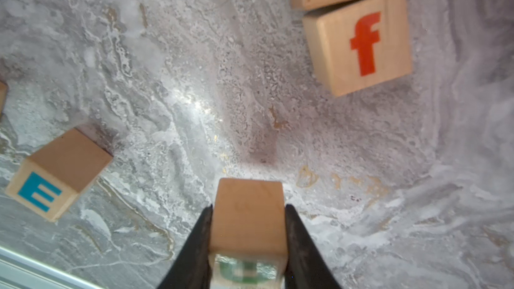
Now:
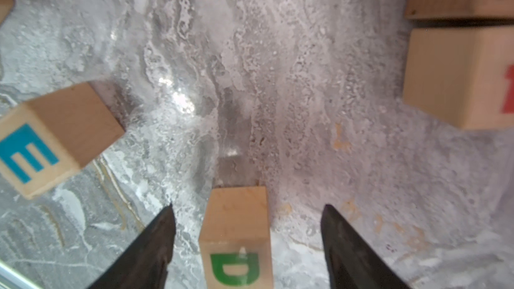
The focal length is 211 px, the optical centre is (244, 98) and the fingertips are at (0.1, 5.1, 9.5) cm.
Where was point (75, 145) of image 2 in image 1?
[70, 178]
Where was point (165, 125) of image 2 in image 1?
[140, 144]
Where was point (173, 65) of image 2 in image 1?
[129, 99]
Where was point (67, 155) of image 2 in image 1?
[66, 186]
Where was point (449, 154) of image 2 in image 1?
[376, 109]
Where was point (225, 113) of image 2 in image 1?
[180, 123]
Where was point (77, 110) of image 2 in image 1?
[68, 152]
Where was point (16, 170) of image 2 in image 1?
[38, 204]
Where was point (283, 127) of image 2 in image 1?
[229, 122]
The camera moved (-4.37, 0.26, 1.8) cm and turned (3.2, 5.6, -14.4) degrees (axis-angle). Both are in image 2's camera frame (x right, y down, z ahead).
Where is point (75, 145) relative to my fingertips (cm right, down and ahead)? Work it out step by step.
Same point in image 1: (70, 178)
Lens distortion: small
Without the rotation = (70, 178) rotated by (-3.2, -5.6, 14.4) degrees = (10, 146)
Shift in x = 10 − 75 = -65 px
Pixels from centre = 10 − 244 = -234 px
Depth = (focal length × move right − pixels from centre × move ahead) ÷ shift = (211 × (-4.37) − (-234) × 1.8) ÷ (-65) = (-922.07 − (-421.2)) ÷ (-65) = -500.87 ÷ (-65) = 7.7 cm
Right of the camera = (x − centre x) × depth ÷ focal length = (75 − 244) × 7.7 ÷ 211 = -6.2 cm
Down from the camera = (y − centre y) × depth ÷ focal length = (145 − 98) × 7.7 ÷ 211 = 1.7 cm
From the fingertips = (right, down, depth) − fingertips = (-6.2, 1.7, 7.7) − (0.1, 5.1, 9.5) = (-6.3, -3.4, -1.8) cm
Between the fingers? no
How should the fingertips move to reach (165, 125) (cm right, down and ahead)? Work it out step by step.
Same point in image 1: (140, 144)
Lens distortion: small
Without the rotation = (140, 144) rotated by (-3.2, -5.6, 14.4) degrees = (101, 127)
Shift in x = 101 − 165 = -64 px
Pixels from centre = 101 − 244 = -143 px
Depth = (focal length × move right − pixels from centre × move ahead) ÷ shift = (211 × (-4.37) − (-143) × 1.8) ÷ (-64) = (-922.07 − (-257.4)) ÷ (-64) = -664.67 ÷ (-64) = 10.4 cm
Right of the camera = (x − centre x) × depth ÷ focal length = (165 − 244) × 10.4 ÷ 211 = -3.9 cm
Down from the camera = (y − centre y) × depth ÷ focal length = (125 − 98) × 10.4 ÷ 211 = 1.3 cm
From the fingertips = (right, down, depth) − fingertips = (-3.9, 1.3, 10.4) − (0.1, 5.1, 9.5) = (-4.0, -3.8, 0.9) cm
Between the fingers? no
